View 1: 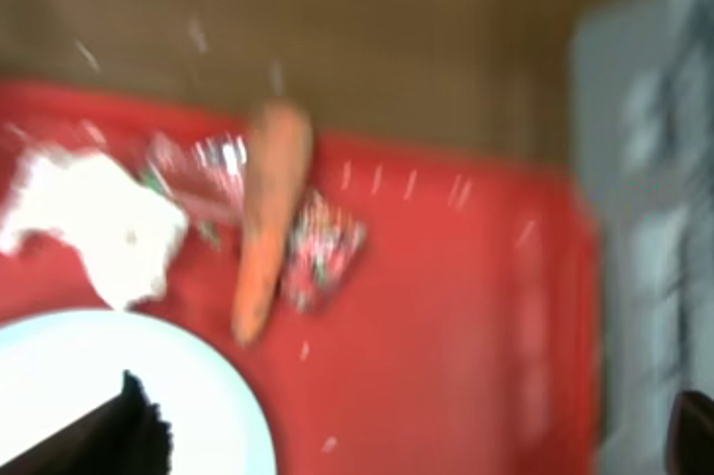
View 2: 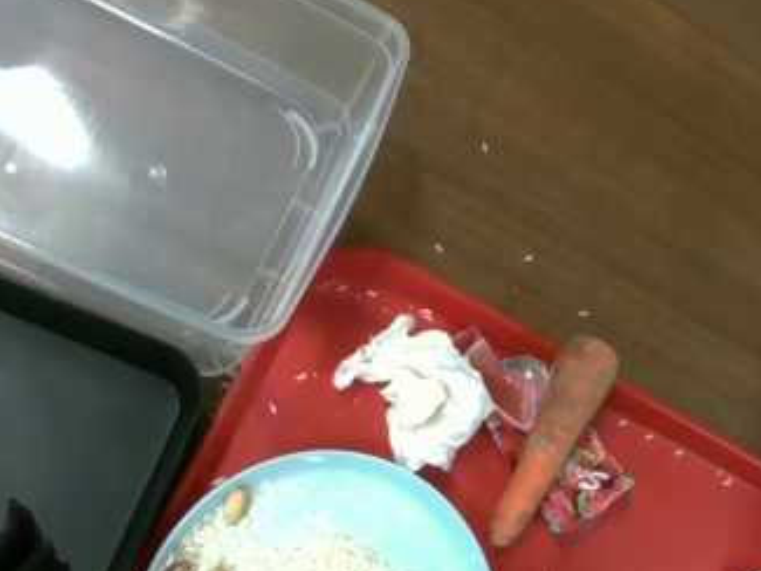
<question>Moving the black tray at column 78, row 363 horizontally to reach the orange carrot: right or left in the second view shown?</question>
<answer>Right.</answer>
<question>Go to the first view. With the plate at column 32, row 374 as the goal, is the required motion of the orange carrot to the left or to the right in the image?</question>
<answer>Left.</answer>
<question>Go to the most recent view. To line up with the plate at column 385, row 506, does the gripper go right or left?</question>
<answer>Left.</answer>
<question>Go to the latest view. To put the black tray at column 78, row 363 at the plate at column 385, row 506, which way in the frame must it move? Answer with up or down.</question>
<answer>Down.</answer>
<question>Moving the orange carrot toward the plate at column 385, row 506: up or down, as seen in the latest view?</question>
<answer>Down.</answer>
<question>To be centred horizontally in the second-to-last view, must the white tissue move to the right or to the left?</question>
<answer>Right.</answer>
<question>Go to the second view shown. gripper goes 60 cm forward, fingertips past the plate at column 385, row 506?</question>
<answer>Yes.</answer>
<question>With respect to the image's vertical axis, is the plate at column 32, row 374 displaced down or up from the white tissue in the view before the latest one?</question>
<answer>Down.</answer>
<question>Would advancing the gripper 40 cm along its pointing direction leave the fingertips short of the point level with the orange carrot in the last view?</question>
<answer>No.</answer>
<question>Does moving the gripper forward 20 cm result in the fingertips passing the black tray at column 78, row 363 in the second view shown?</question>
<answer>No.</answer>
